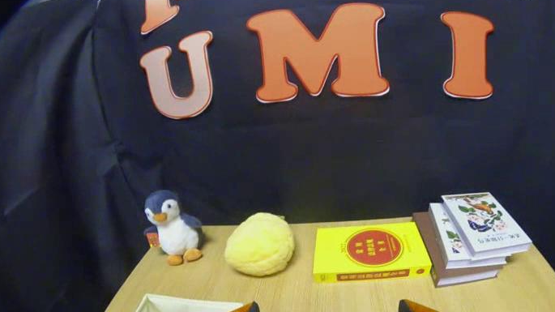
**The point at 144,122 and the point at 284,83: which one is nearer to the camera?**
The point at 284,83.

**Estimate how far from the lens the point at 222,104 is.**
83.7 centimeters.

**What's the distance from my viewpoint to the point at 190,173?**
97.1 centimeters.

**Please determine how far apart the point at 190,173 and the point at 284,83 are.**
51.1 centimeters.

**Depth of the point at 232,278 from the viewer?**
59.7 centimeters.

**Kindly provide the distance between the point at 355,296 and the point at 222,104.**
72.7 centimeters.

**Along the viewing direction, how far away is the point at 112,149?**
99.2 centimeters.

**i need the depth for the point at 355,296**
47.1 centimeters.

